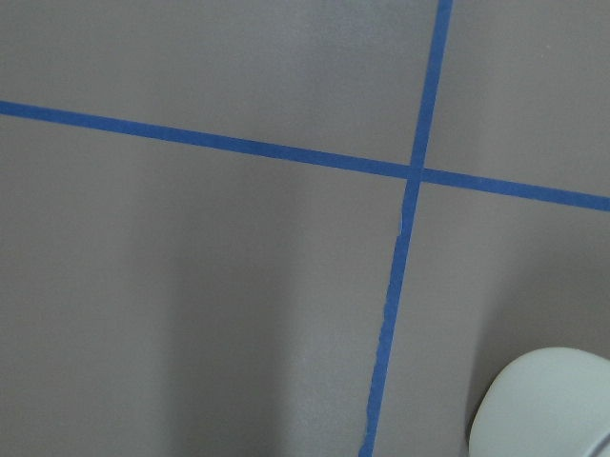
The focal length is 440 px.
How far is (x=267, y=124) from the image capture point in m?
0.32

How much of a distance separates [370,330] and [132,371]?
182mm

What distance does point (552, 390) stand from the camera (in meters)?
0.28

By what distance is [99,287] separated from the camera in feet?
1.09

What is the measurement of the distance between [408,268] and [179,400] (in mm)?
198

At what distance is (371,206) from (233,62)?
0.479 ft

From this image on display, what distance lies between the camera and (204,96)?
0.32m

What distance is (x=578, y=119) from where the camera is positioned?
31.4 centimetres

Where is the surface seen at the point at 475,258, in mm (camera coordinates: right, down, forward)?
(123, 23, 321)

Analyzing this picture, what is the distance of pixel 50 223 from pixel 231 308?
15.1 centimetres

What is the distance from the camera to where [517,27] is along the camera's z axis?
1.029ft

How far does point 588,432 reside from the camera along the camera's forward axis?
0.23 m

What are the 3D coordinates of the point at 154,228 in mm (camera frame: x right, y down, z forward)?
(-113, 1, 329)

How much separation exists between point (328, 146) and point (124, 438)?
270 millimetres

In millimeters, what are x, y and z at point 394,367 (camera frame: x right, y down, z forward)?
(65, 104, 326)

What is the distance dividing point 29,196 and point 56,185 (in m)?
0.02

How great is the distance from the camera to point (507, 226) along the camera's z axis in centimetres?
31.9

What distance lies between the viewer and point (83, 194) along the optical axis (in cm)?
33.0
